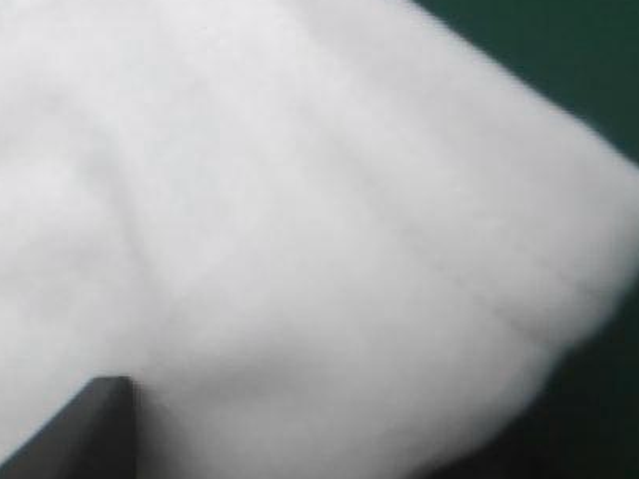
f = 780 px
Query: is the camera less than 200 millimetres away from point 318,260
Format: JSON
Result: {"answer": true}
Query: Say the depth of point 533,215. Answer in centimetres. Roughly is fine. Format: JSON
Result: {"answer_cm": 10}
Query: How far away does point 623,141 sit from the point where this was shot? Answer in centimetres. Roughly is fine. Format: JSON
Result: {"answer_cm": 10}
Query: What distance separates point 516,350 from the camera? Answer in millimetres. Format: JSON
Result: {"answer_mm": 100}
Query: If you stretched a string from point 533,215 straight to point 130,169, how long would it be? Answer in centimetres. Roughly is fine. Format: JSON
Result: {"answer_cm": 6}
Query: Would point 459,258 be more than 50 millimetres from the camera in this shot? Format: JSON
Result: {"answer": true}
